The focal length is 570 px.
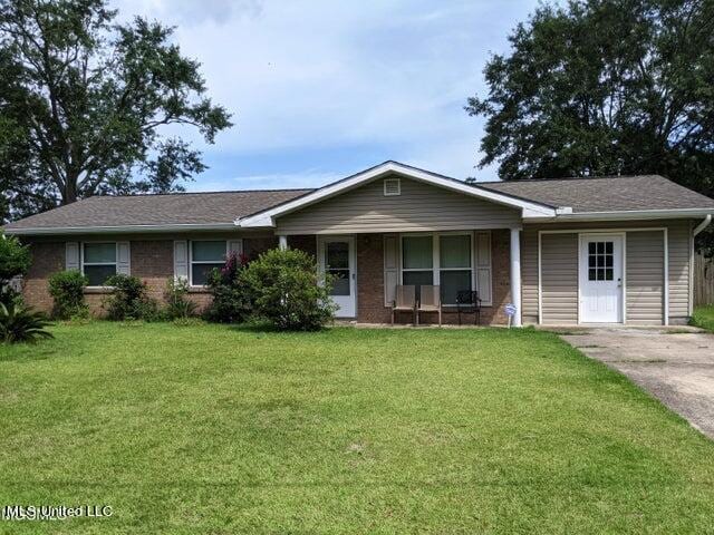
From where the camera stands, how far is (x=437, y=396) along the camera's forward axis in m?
6.04

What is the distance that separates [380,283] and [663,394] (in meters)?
8.09

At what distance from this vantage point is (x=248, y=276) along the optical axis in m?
12.0

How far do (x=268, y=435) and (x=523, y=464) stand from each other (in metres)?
2.09

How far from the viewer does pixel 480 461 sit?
413cm

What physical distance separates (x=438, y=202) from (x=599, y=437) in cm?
835

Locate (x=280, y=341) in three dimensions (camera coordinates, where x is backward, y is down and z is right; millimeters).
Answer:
(-10258, 1345, -1385)

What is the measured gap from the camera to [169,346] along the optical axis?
978cm

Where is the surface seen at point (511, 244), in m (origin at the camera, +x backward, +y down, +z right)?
(-12.38, -0.50, 3.38)

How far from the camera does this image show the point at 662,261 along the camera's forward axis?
12.4m

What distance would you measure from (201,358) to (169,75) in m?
26.5

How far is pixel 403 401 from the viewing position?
5.83 meters

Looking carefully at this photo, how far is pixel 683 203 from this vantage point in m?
12.0

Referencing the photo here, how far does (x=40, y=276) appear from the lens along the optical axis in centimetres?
1553

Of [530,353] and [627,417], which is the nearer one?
[627,417]

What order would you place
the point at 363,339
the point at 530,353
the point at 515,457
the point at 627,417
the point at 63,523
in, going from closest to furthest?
1. the point at 63,523
2. the point at 515,457
3. the point at 627,417
4. the point at 530,353
5. the point at 363,339

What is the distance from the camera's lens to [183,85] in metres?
31.6

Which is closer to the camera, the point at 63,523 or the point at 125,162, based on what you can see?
the point at 63,523

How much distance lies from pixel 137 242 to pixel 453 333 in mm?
8934

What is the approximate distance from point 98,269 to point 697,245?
2034 centimetres

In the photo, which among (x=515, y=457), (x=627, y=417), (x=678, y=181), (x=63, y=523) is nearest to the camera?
(x=63, y=523)

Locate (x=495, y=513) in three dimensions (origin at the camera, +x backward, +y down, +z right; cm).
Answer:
(-334, 145, 82)
